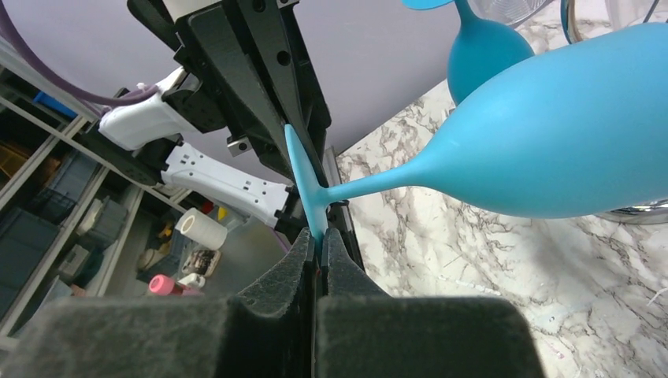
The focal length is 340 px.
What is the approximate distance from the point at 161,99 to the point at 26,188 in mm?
2231

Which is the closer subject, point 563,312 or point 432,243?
point 563,312

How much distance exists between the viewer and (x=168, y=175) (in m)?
0.52

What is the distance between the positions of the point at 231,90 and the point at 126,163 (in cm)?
39.2

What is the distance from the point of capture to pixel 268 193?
0.56 metres

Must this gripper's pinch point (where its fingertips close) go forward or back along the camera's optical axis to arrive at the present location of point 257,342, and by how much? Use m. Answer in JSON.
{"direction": "back", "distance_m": 0.104}

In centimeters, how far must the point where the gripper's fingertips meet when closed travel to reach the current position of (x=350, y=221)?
52.1

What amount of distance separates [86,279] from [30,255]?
32.5 centimetres

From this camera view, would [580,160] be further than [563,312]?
No

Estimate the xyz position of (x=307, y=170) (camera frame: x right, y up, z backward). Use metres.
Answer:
(-0.013, 0.010, -0.161)

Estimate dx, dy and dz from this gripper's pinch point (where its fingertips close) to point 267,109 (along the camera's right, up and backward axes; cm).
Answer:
(-3.3, 6.5, -4.4)

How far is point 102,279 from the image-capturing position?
195.8 centimetres

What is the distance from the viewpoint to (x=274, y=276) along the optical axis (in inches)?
3.58

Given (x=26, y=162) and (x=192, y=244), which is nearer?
(x=192, y=244)

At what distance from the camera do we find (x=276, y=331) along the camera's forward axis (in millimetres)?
46

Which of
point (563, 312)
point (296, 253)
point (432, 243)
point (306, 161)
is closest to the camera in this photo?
point (296, 253)

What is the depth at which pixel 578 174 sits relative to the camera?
5.27 inches

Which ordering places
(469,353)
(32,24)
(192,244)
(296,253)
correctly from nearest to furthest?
(469,353), (296,253), (32,24), (192,244)

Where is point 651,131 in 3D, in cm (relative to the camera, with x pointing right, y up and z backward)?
(11.5, 2.2, -12.3)

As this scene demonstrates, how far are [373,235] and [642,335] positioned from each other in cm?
36.8

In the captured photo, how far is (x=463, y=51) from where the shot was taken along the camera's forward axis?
0.29m

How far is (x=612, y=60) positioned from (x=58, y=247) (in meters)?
2.41

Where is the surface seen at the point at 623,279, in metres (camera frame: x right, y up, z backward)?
(0.303, -0.093, -0.356)

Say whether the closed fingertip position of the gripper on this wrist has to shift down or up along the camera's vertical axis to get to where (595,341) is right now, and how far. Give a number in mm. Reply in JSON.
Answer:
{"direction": "down", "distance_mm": 133}

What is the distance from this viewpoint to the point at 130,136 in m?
0.46

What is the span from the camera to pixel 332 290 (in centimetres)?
8.0

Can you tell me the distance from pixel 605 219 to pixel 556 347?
16.0 centimetres
